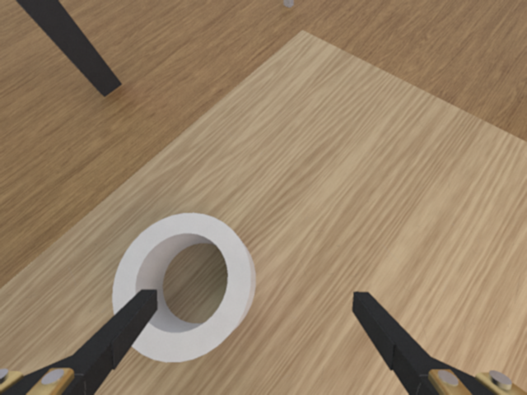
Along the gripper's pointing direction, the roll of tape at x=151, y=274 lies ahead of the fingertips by 3.7 inches.
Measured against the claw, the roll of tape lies left.
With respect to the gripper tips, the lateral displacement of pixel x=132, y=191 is 5.8 inches to the left.
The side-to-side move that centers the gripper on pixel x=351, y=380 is 3.1 inches to the right.
